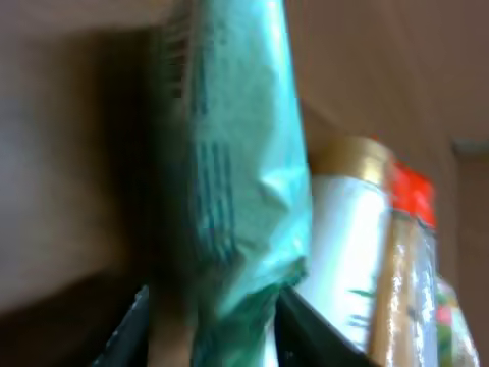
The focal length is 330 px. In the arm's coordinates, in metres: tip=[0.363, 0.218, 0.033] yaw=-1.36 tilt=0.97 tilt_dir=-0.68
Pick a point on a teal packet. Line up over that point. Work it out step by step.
Teal packet: pixel (230, 142)
Going straight down, the gripper lands at: (210, 303)
Error right in the image ≈ -0.010 m (measured in the arm's xy plane; from this camera angle, the point appears right of the landing spot)
Error up in the image ≈ 0.043 m
Image right, in the arm's axes = (cos(yaw), sin(yaw)) = (cos(-1.36), sin(-1.36)) = (0.209, -0.978)
Image up, in the arm's axes = (-sin(yaw), cos(yaw)) = (0.978, 0.209)
Move = error right × image right + error up × image up = -0.010 × (0.209, -0.978) + 0.043 × (0.978, 0.209) = (0.040, 0.019) m
Target = tip + move = (0.363, 0.218) + (0.040, 0.019) = (0.403, 0.237) m
Length of the move = √(0.040² + 0.019²) = 0.044 m
Lined up before moving (within 0.02 m)? 0.044 ≥ 0.02, so no
